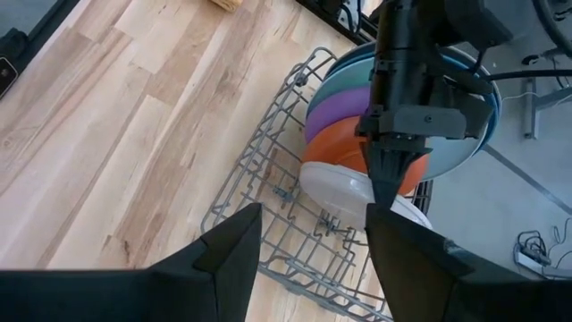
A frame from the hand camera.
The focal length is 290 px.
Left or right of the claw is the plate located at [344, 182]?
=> right
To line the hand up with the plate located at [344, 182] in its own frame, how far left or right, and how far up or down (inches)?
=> right by 2.0 and down by 3.1
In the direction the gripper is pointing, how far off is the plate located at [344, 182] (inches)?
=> 7.7
